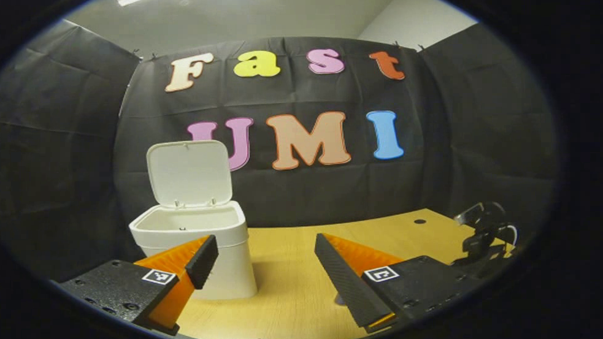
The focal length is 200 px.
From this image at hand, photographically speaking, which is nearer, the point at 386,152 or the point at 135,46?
the point at 386,152

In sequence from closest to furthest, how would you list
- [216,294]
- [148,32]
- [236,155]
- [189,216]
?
[216,294]
[189,216]
[236,155]
[148,32]

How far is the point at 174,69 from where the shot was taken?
77.3 centimetres

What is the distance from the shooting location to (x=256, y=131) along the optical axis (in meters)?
0.81

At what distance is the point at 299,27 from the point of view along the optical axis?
1824 mm

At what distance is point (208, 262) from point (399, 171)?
35.79 inches

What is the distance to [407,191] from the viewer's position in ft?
2.84

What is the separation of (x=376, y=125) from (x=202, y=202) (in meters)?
0.77

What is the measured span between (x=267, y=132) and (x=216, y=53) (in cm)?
62.6

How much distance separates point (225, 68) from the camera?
811 millimetres

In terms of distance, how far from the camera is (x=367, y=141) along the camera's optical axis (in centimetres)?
83.1

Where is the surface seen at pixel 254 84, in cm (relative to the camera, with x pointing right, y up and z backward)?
(-21.1, 45.7, -81.6)

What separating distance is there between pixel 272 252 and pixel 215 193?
35.4 cm

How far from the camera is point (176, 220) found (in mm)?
370

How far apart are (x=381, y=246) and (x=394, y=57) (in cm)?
106.9

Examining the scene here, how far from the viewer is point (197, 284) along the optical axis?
8.4cm

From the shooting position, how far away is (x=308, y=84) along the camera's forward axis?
32.68 inches

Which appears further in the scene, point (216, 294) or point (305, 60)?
point (305, 60)

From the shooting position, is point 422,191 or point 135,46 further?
point 135,46

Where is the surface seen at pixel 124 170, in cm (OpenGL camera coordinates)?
(-86.7, -2.0, -66.3)

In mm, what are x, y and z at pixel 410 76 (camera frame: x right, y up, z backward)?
(630, 549, -819)

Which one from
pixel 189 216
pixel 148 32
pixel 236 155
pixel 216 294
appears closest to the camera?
pixel 216 294

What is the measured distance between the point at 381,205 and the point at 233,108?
2.878 feet
